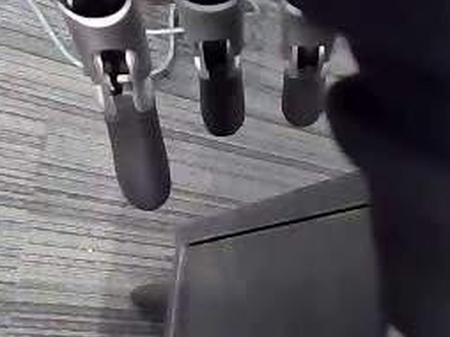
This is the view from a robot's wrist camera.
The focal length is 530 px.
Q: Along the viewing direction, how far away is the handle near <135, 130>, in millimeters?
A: 151mm
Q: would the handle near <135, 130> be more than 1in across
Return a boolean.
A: False
